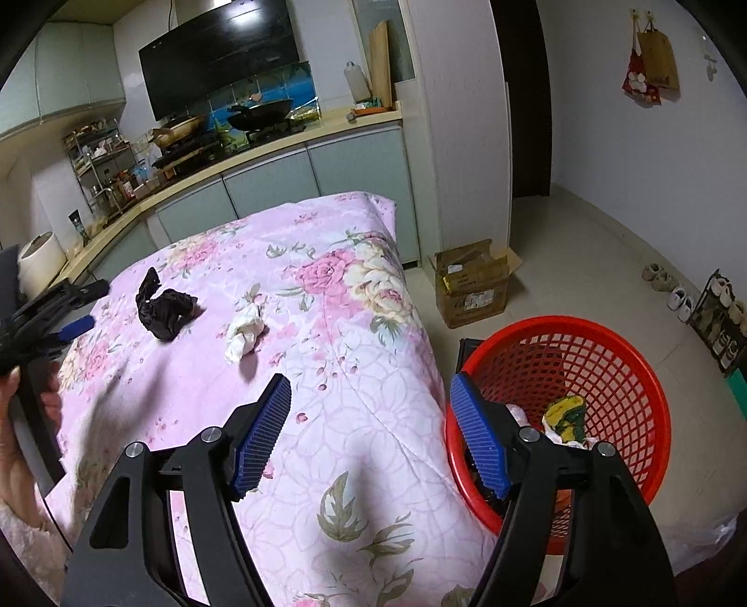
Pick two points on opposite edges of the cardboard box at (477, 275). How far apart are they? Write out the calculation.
Real size ≈ 29.5 cm
Opposite edges: (469, 244), (488, 317)
Apparent size = √((488 - 469)² + (317 - 244)²) = 75 px
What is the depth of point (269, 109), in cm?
96.1
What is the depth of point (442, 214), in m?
0.959
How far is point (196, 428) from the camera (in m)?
0.195
